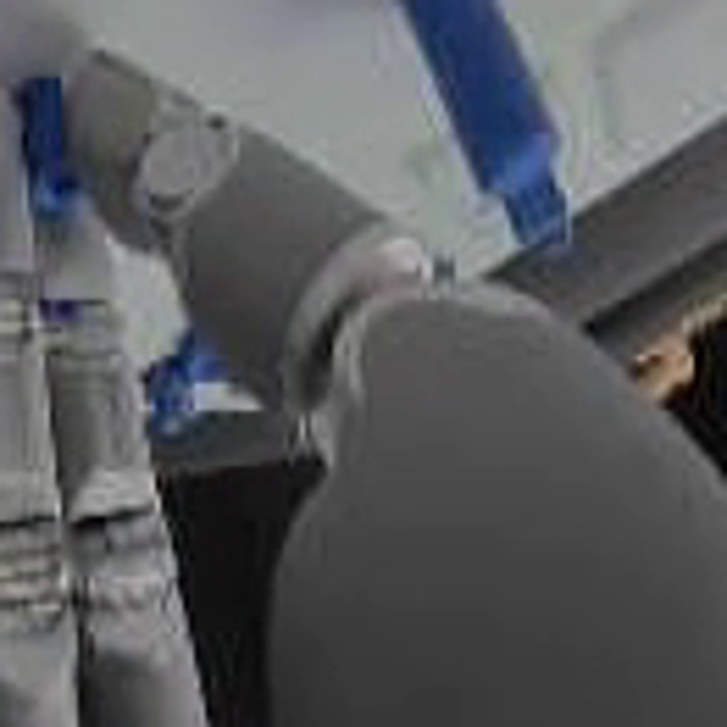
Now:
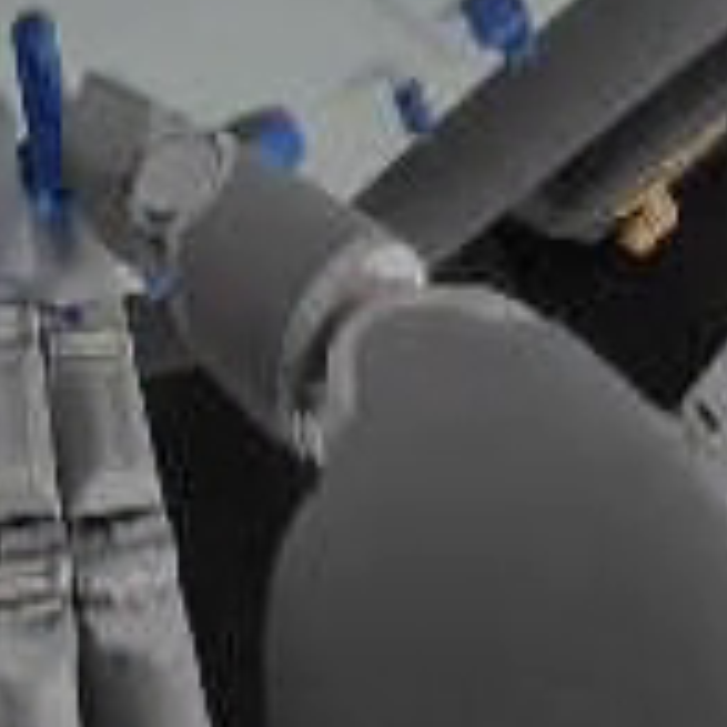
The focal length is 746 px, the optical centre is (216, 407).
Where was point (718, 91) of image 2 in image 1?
out of view
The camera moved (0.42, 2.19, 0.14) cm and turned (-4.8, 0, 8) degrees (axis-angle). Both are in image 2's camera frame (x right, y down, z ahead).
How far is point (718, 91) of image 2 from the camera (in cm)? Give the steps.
Match in image 1: out of view, so can't triangulate
Depth: about 126.1 cm
